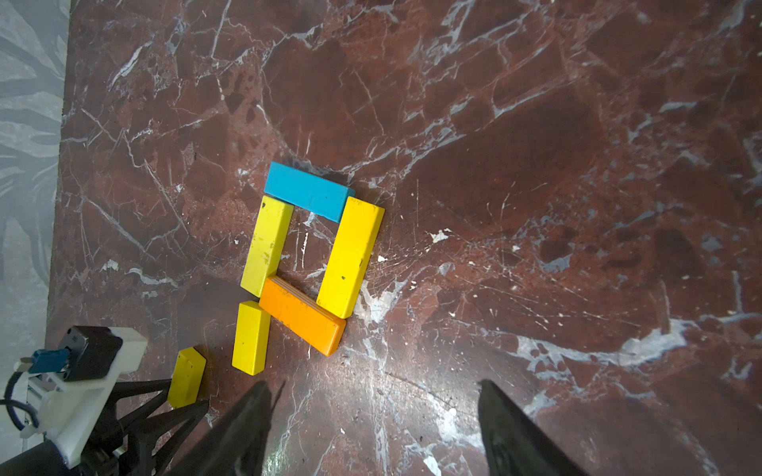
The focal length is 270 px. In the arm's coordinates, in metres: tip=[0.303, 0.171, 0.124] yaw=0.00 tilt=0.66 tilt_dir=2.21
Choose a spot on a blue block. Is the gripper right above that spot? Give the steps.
Blue block: at (297, 187)
Going straight down, the gripper lands at: (440, 320)
Error right in the picture ≈ -0.122 m
Error up in the picture ≈ 0.103 m
Picture right, in the arm's axes = (cos(yaw), sin(yaw)) = (cos(0.00), sin(0.00)) = (1.000, 0.000)
Picture up, in the arm's axes = (-sin(yaw), cos(yaw)) = (0.000, 1.000)
Move = error right × picture right + error up × picture up = -0.122 × (1.000, 0.000) + 0.103 × (0.000, 1.000) = (-0.122, 0.103) m
Target = tip + move = (0.303, 0.171) + (-0.122, 0.103) = (0.181, 0.274) m
Distance to move = √((-0.122)² + 0.103²) = 0.160 m
Lined up (within 0.02 m)? 0.160 ≥ 0.02, so no
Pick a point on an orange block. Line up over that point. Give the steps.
Orange block: at (284, 301)
Going straight down, the gripper lands at: (440, 320)
Error right in the picture ≈ -0.138 m
Error up in the picture ≈ 0.006 m
Picture right, in the arm's axes = (cos(yaw), sin(yaw)) = (cos(0.00), sin(0.00)) = (1.000, 0.000)
Picture up, in the arm's axes = (-sin(yaw), cos(yaw)) = (0.000, 1.000)
Move = error right × picture right + error up × picture up = -0.138 × (1.000, 0.000) + 0.006 × (0.000, 1.000) = (-0.138, 0.006) m
Target = tip + move = (0.303, 0.171) + (-0.138, 0.006) = (0.165, 0.177) m
Distance to move = √((-0.138)² + 0.006²) = 0.138 m
Lined up already (within 0.02 m)? 0.138 ≥ 0.02, so no
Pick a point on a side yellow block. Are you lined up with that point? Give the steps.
Side yellow block: at (252, 329)
Going straight down, the gripper lands at: (440, 320)
Error right in the picture ≈ -0.177 m
Error up in the picture ≈ -0.023 m
Picture right, in the arm's axes = (cos(yaw), sin(yaw)) = (cos(0.00), sin(0.00)) = (1.000, 0.000)
Picture up, in the arm's axes = (-sin(yaw), cos(yaw)) = (0.000, 1.000)
Move = error right × picture right + error up × picture up = -0.177 × (1.000, 0.000) + (-0.023) × (0.000, 1.000) = (-0.177, -0.023) m
Target = tip + move = (0.303, 0.171) + (-0.177, -0.023) = (0.126, 0.148) m
Distance to move = √((-0.177)² + (-0.023)²) = 0.178 m
Lined up (within 0.02 m)? 0.178 ≥ 0.02, so no
